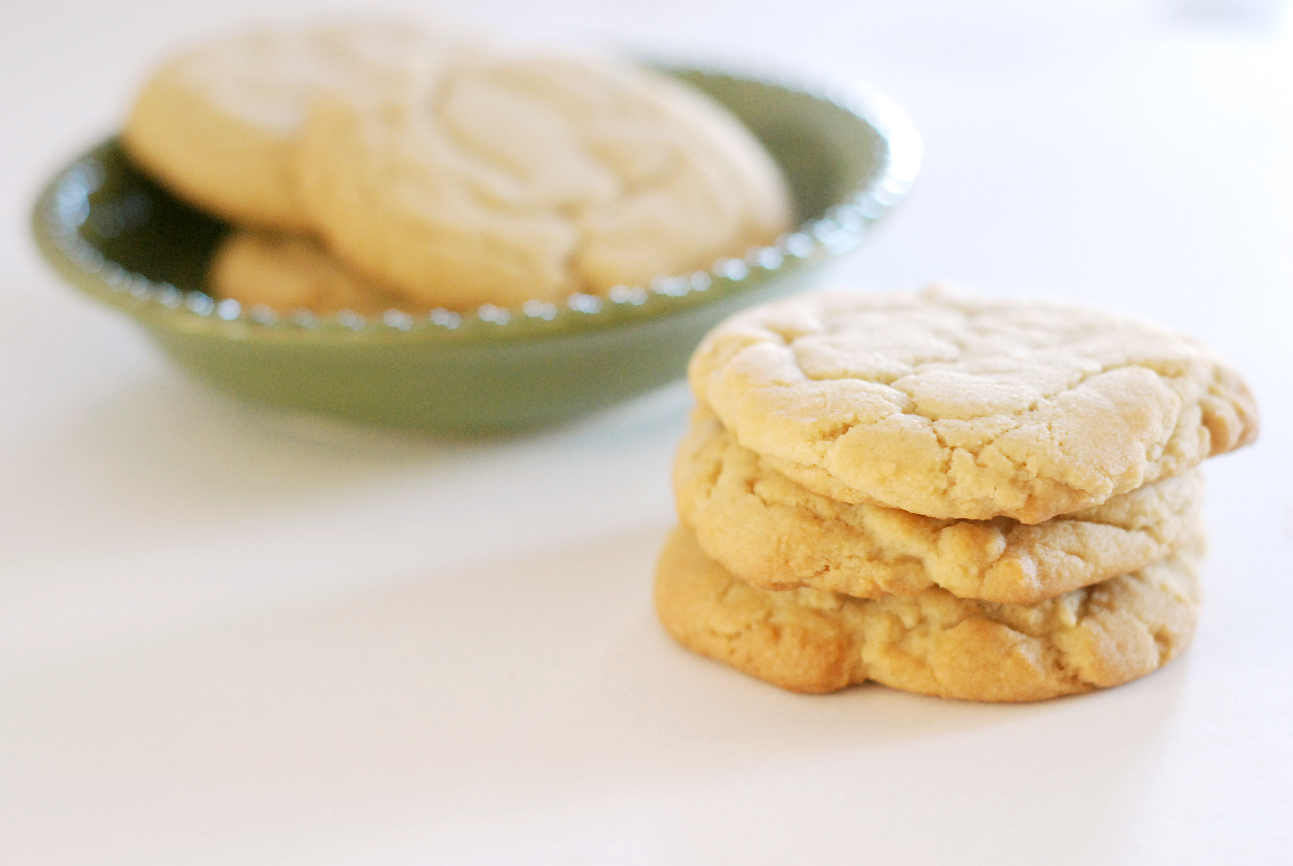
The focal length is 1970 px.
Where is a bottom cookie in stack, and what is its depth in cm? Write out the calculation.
Location: (931, 632)
Edge pixels: (664, 624), (1191, 636)
Span in pixels = sqrt((1191 - 664)**2 + (636 - 624)**2) = 527 px
Real span ~ 8.2 cm
Distance = focal length * real span / span in pixels = 1970 * 8.2 / 527 = 30.7 cm
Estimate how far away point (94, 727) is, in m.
0.314
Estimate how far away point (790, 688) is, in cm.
30.9
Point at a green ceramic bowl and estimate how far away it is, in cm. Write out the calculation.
Location: (486, 340)
Edge pixels: (72, 282), (907, 185)
Span in pixels = sqrt((907 - 72)**2 + (282 - 185)**2) = 841 px
Real span ~ 15.8 cm
Distance = focal length * real span / span in pixels = 1970 * 15.8 / 841 = 37.0 cm
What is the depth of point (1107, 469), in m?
0.287
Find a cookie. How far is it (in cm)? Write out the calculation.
Location: (967, 400)
Edge pixels: (692, 385), (1254, 420)
Span in pixels = sqrt((1254 - 692)**2 + (420 - 385)**2) = 563 px
Real span ~ 8.6 cm
Distance = focal length * real span / span in pixels = 1970 * 8.6 / 563 = 30.1 cm
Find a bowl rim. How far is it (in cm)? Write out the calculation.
Location: (490, 322)
Edge pixels: (83, 290), (910, 186)
Span in pixels = sqrt((910 - 83)**2 + (290 - 186)**2) = 834 px
Real span ~ 15.7 cm
Distance = focal length * real span / span in pixels = 1970 * 15.7 / 834 = 37.1 cm
